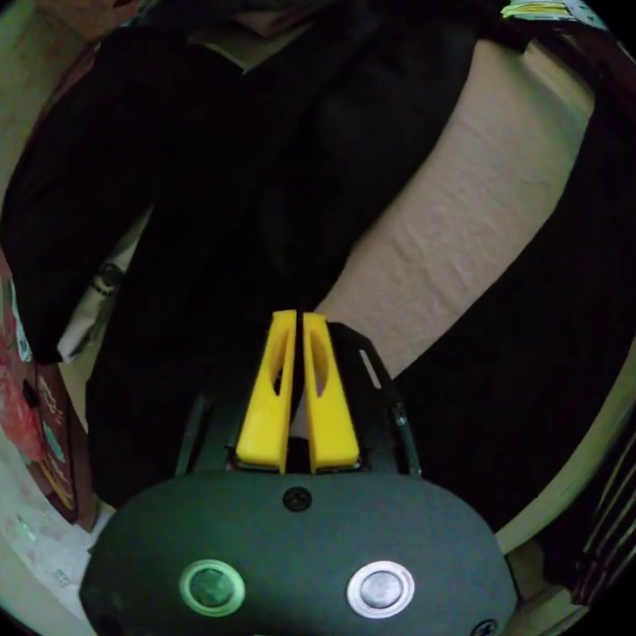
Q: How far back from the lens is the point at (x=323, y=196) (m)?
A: Estimated at 0.195 m.
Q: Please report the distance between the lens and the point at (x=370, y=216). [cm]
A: I'd say 19.9 cm.
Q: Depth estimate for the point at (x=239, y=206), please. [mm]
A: Maybe 205 mm.
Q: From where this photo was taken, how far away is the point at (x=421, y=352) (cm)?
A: I'd estimate 21.2 cm.
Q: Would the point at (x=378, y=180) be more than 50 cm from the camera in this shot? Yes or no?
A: no
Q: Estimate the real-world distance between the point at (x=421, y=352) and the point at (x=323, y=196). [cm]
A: 16.8 cm or so.
